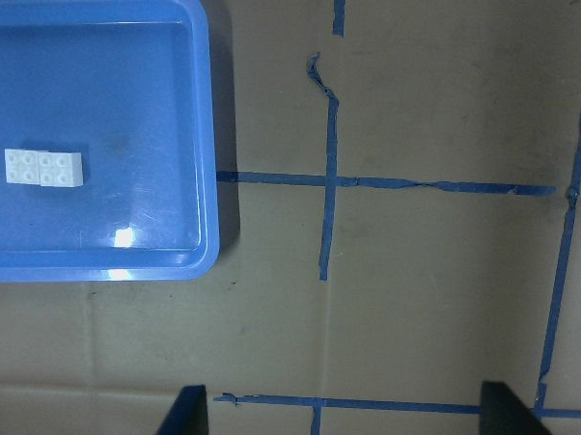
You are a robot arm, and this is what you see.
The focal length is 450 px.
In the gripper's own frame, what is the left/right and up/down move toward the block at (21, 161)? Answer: Left by 282 millimetres / up by 94 millimetres.
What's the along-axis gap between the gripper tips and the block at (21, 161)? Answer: ~272 millimetres.
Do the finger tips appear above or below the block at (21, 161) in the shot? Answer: Below.
